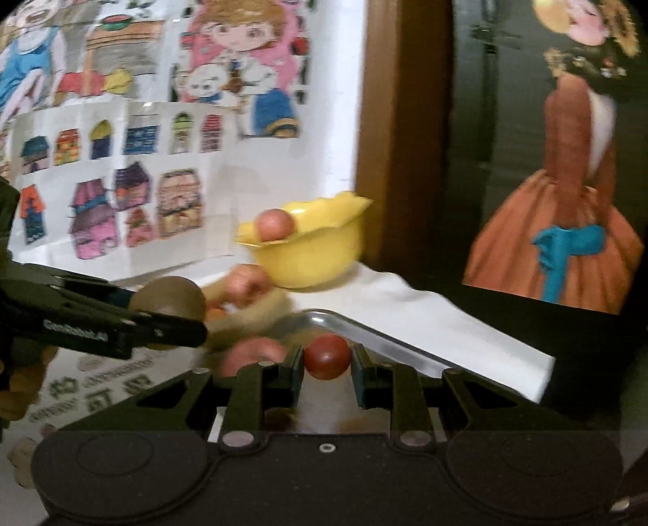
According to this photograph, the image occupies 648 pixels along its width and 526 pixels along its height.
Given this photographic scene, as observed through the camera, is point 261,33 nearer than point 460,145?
Yes

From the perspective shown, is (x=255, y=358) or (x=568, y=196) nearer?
(x=255, y=358)

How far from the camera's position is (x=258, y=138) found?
18.64 inches

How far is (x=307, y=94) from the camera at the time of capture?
500 mm

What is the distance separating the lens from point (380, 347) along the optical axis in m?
0.341

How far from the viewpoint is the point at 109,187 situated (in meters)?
0.328

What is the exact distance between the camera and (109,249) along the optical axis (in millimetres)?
354

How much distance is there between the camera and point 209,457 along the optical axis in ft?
0.155

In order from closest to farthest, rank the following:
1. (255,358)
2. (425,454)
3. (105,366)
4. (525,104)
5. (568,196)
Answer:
1. (425,454)
2. (255,358)
3. (105,366)
4. (525,104)
5. (568,196)

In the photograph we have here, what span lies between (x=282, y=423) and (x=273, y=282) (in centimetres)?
24.4

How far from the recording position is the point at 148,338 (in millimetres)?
132

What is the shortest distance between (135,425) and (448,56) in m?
0.810

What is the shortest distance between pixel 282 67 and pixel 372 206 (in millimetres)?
318

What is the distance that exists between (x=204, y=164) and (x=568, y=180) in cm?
81.7

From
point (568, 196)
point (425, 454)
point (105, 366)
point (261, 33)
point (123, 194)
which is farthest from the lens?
point (568, 196)

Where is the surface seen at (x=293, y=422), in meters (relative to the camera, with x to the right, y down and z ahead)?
(-0.030, 0.122, 0.239)

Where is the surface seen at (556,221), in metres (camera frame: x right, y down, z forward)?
(0.588, -0.152, 0.607)

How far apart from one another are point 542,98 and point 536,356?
2.042ft

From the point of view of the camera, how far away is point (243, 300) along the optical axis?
38.0cm

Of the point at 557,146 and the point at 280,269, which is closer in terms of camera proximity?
the point at 280,269

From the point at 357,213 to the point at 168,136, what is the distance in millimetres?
303

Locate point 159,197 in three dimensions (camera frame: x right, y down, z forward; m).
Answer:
(-0.250, -0.124, 0.389)

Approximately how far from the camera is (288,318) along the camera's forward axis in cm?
37.4
